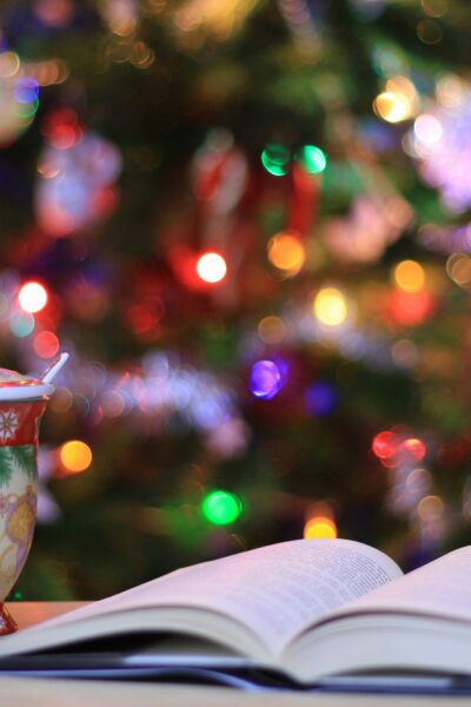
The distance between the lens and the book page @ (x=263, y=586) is 92.3 cm.
